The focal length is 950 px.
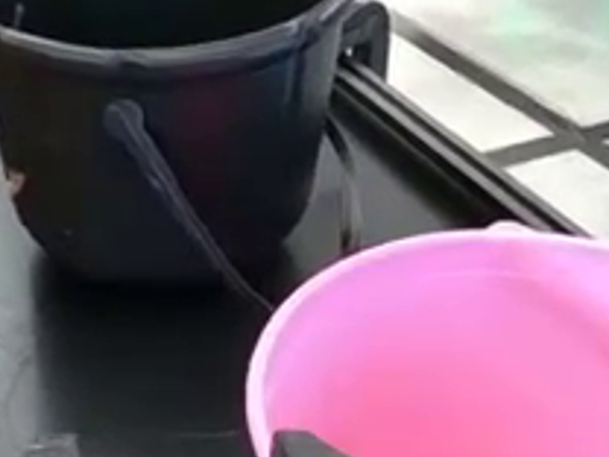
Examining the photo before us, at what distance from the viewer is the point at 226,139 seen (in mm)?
395

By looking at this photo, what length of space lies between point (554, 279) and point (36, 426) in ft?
0.676

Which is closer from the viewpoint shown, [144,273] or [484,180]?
[144,273]

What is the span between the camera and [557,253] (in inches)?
12.04

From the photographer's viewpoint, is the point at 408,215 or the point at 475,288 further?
the point at 408,215

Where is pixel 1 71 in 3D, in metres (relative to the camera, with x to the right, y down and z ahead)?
(-0.124, -0.066, 0.385)

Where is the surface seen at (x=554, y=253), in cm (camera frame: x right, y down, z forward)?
(7.1, 0.8, 30.6)

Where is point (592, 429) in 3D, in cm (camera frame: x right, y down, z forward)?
(8.7, 6.3, 31.9)

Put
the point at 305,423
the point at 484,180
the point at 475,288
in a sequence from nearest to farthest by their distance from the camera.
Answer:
the point at 305,423, the point at 475,288, the point at 484,180

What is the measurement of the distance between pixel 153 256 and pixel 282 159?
6.9cm

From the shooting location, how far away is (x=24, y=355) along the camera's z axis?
16.31 inches

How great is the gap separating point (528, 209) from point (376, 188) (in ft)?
0.271

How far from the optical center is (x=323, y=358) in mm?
285

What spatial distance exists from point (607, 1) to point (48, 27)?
8.984ft

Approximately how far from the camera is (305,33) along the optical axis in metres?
0.388

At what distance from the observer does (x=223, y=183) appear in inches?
16.07

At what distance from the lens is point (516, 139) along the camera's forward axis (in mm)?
2335

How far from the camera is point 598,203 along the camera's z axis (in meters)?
2.121

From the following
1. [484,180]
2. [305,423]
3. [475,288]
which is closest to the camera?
[305,423]

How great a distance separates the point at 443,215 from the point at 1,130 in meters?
0.235

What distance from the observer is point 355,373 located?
297 mm

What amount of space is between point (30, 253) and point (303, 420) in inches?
9.74
